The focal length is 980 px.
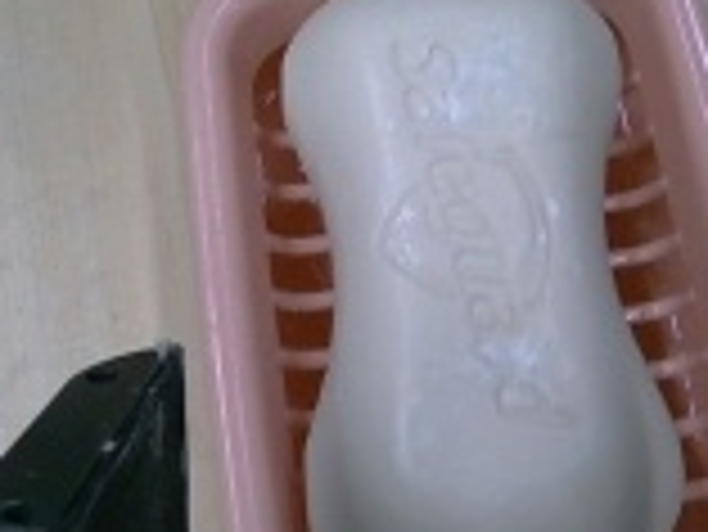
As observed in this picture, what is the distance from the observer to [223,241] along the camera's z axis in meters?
0.15

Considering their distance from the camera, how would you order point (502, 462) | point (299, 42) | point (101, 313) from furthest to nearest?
point (101, 313) > point (299, 42) > point (502, 462)

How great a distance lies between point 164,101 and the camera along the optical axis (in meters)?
0.19

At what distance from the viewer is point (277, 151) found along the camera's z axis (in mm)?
153

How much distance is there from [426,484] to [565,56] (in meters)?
0.06

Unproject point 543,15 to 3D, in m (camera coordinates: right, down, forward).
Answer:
(0.027, -0.035, 0.140)

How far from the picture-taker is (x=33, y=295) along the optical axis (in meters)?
0.18

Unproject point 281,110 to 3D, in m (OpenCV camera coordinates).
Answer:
(-0.011, -0.024, 0.154)

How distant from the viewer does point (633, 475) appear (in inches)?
4.84

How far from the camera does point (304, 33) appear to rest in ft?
0.49

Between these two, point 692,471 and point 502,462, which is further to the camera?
point 692,471

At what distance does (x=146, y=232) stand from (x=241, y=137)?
4.0 centimetres

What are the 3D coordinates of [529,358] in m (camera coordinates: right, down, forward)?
(0.022, 0.012, 0.124)

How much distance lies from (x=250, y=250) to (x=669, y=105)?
0.07 metres

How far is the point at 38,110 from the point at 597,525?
0.13m

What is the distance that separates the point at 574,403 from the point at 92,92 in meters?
0.12

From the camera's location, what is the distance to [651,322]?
0.16 metres

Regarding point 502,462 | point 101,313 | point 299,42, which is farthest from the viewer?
point 101,313

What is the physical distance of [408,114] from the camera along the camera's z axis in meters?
0.14

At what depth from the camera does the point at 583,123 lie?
136mm

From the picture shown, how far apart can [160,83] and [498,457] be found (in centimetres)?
10.9

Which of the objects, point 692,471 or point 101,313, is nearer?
point 692,471

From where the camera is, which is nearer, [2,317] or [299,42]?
[299,42]
